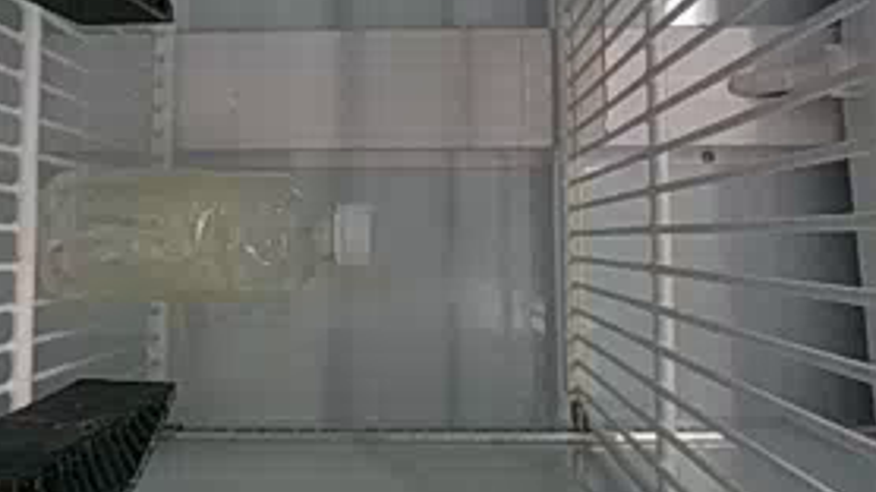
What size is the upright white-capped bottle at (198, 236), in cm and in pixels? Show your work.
Real size: about 14.7 cm
Edges: (42, 236), (370, 236)
Size in the image = 370 - 42 = 328 px
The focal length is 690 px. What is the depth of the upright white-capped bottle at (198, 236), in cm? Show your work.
Depth = focal length * real size / size in the image = 690 * 14.7 / 328 = 30.9 cm
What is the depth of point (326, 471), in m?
0.378
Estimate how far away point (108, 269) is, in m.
0.310
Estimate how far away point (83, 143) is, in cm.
45.9
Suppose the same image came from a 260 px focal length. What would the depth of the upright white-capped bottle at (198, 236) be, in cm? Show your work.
Depth = focal length * real size / size in the image = 260 * 14.7 / 328 = 11.7 cm
